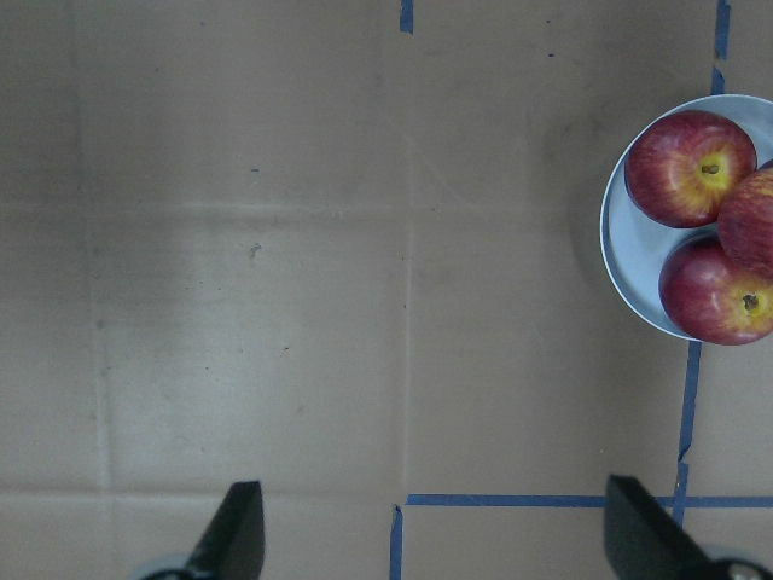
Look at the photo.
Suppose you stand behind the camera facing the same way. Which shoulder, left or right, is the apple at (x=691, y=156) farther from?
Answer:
left
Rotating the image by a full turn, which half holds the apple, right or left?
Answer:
right
